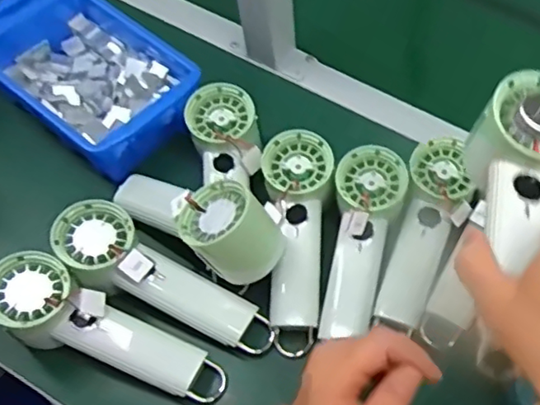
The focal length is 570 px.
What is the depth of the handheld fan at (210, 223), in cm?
48.9
